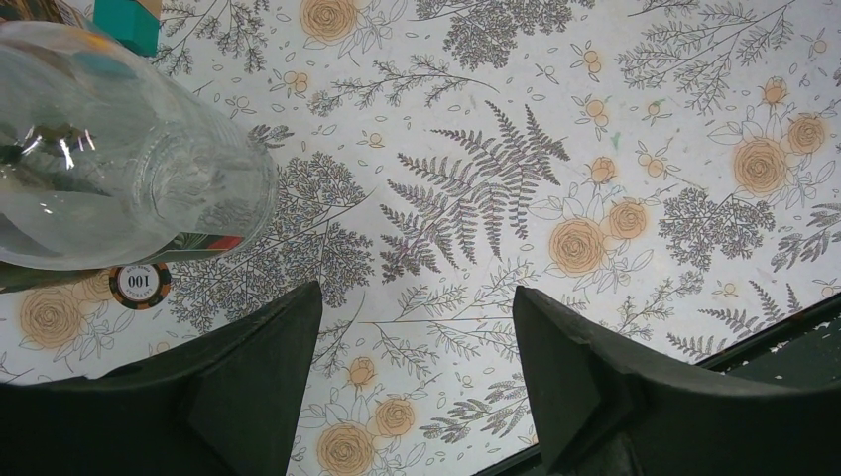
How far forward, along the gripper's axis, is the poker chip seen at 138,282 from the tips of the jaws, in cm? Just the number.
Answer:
8.2
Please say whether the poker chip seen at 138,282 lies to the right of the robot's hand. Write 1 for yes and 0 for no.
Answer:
0
